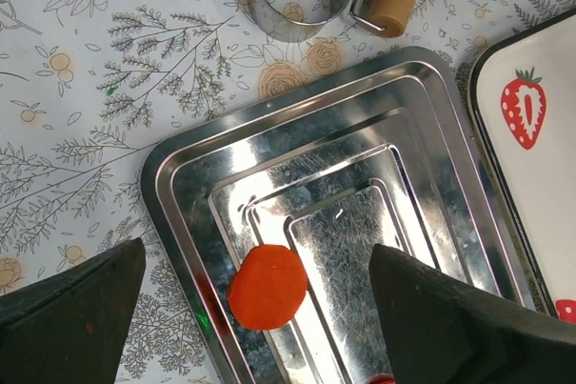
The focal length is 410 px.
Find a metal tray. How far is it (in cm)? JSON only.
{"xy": [338, 170], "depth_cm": 31.9}
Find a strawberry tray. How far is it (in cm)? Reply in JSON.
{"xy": [566, 82], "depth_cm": 35.9}
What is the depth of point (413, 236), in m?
0.332
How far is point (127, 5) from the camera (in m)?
0.286
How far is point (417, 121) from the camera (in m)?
0.332
